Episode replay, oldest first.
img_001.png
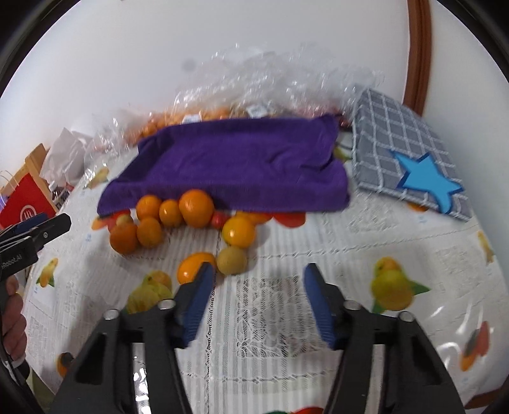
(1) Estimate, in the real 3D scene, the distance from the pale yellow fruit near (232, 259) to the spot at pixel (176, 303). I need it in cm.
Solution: 10.3
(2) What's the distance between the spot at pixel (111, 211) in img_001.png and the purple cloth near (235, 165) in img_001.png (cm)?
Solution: 21.9
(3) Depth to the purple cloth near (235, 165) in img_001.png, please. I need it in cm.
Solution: 29.6
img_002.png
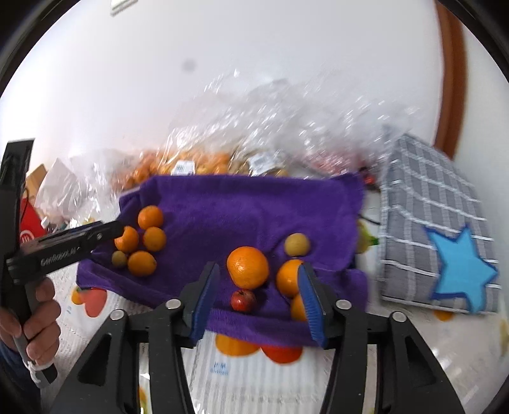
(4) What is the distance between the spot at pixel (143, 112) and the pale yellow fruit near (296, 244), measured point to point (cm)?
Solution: 47.8
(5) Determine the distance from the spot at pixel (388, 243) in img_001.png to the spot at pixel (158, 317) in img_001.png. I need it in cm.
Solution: 23.0
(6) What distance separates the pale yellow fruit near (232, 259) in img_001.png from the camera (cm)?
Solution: 17.6
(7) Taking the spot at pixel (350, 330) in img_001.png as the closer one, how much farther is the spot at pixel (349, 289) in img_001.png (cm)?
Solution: 10.3
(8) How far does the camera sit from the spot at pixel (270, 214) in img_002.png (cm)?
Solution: 27.4
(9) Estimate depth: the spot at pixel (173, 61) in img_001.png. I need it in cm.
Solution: 36.9
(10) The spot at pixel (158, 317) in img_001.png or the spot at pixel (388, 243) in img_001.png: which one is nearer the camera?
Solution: spot at pixel (158, 317) in img_001.png
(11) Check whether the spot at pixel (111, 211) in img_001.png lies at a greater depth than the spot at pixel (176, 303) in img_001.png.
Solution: Yes.
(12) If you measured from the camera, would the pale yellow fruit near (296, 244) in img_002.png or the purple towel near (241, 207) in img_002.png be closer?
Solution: pale yellow fruit
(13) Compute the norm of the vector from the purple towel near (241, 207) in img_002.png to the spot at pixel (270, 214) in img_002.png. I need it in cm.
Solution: 4.5
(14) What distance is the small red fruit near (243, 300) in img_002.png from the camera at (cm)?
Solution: 16.6
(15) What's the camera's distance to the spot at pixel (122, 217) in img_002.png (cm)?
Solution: 25.8
